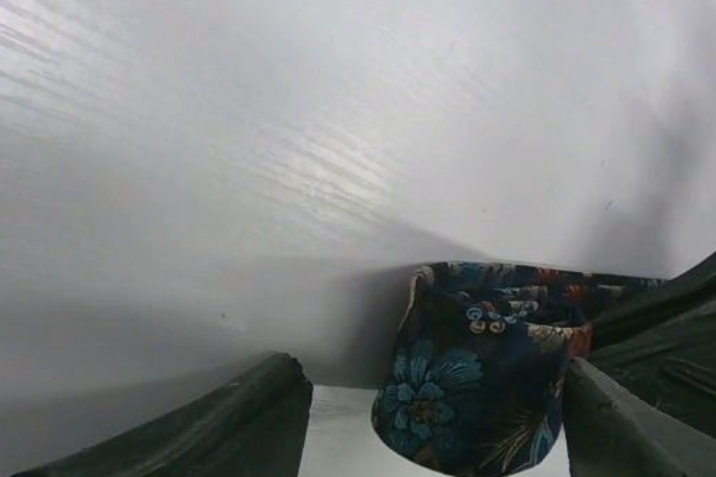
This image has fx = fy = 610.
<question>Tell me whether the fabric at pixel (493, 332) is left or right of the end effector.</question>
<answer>Right</answer>
